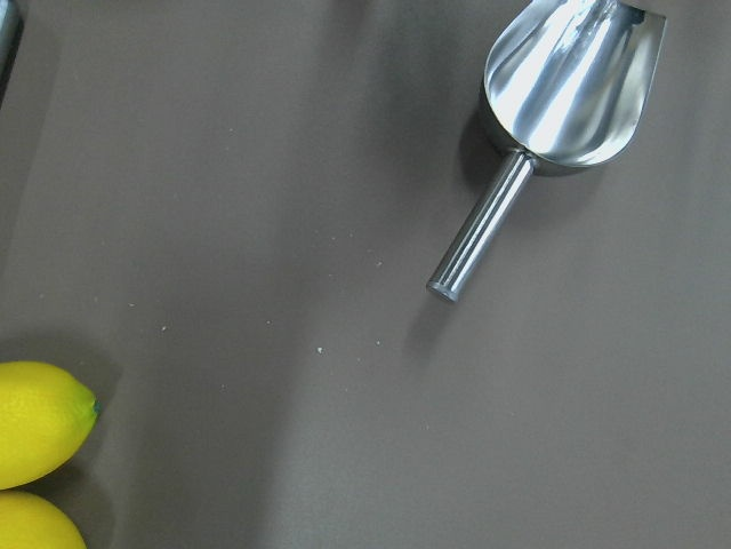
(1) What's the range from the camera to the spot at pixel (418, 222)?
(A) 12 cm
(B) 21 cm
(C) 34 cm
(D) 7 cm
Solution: C
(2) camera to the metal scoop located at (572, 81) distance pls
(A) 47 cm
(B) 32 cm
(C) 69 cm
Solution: B
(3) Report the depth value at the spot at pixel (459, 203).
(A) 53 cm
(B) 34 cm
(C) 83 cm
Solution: B
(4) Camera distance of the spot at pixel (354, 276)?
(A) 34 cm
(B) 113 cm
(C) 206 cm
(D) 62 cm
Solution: A
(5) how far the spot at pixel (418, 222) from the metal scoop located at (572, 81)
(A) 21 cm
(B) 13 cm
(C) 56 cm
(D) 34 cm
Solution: B
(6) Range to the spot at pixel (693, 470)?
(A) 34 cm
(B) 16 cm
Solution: A
